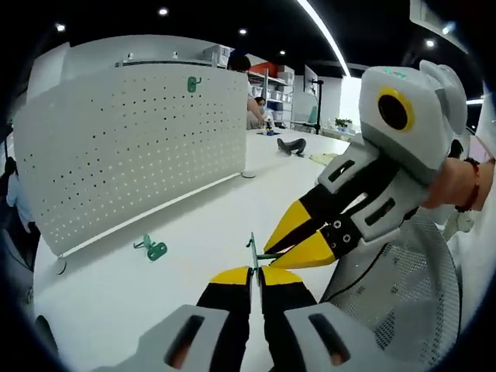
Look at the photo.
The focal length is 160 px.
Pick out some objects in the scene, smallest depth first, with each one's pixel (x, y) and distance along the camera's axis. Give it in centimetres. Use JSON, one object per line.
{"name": "yellow cloth", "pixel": [324, 159], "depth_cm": 84.1}
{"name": "dark gray object", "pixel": [298, 146], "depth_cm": 90.7}
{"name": "white storage bin", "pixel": [222, 53], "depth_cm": 212.5}
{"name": "white storage bin", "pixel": [256, 91], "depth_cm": 313.2}
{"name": "green potted plant", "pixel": [341, 124], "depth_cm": 317.9}
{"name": "white storage bin", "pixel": [274, 94], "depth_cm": 361.3}
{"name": "white storage bin", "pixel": [288, 77], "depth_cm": 386.8}
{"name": "white storage bin", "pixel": [277, 115], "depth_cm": 417.2}
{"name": "white storage bin", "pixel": [286, 115], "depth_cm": 437.1}

